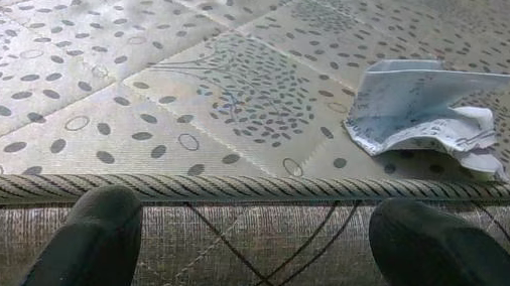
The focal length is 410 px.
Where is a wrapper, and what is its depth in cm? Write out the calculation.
Position in the image: (426, 113)
Opposite edges: (355, 99), (494, 126)
Size in pixels = √((494 - 355)² + (126 - 99)²) = 142 px
True size ≈ 7.5 cm
Depth = focal length · true size / size in pixels = 410 · 7.5 / 142 = 21.7 cm
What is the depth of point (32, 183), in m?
0.15
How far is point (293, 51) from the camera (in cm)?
27.2
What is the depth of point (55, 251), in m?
0.07
